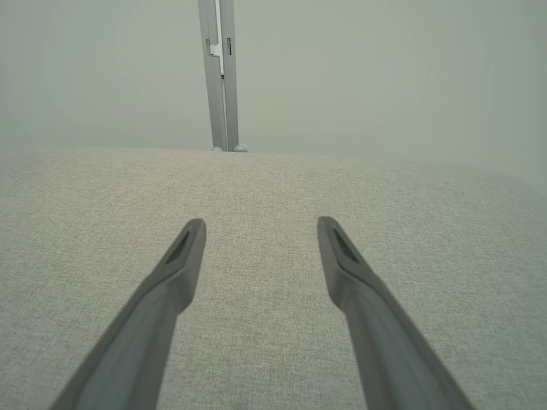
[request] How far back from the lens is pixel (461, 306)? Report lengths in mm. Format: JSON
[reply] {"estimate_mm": 224}
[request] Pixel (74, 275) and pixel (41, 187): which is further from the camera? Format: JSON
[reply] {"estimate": "pixel (41, 187)"}
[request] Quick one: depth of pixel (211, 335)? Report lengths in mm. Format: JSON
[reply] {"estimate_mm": 192}
